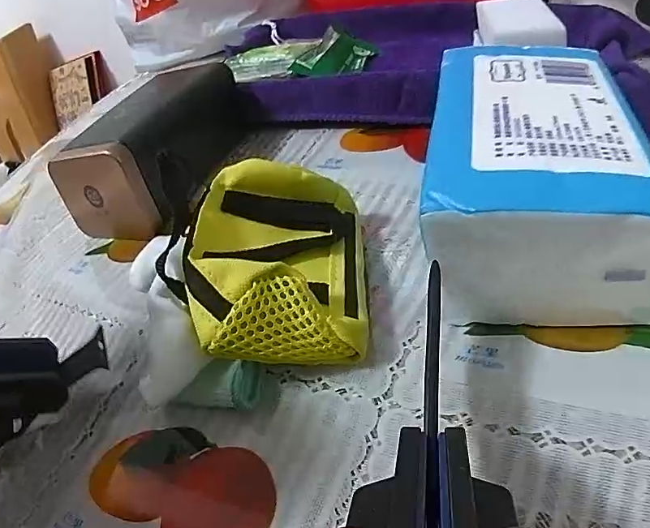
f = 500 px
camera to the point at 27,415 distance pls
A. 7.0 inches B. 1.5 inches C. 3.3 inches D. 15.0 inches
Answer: A
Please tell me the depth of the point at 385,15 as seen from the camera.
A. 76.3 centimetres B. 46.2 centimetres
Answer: B
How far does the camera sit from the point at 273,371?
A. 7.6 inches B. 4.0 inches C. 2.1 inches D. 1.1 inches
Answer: A
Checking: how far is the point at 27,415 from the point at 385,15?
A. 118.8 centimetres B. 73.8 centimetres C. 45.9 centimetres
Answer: C
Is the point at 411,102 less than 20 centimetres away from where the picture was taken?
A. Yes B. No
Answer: B
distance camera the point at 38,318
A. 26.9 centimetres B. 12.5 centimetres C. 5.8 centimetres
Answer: A
